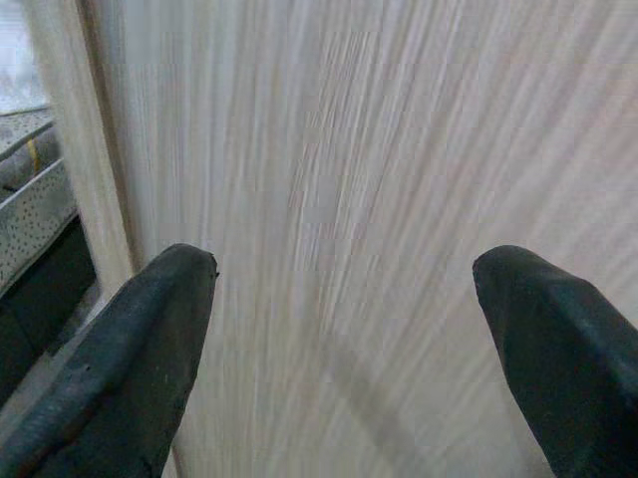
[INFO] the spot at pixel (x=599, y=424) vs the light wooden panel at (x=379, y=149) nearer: spot at pixel (x=599, y=424)
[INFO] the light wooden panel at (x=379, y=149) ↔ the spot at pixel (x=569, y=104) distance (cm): 5.6
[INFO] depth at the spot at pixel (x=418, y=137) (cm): 13.3
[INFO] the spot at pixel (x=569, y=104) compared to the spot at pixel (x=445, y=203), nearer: spot at pixel (x=569, y=104)
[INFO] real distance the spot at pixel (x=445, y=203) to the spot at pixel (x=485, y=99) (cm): 3.7
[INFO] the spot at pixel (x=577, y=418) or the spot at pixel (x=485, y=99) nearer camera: spot at pixel (x=577, y=418)
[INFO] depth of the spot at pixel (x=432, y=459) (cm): 21.8
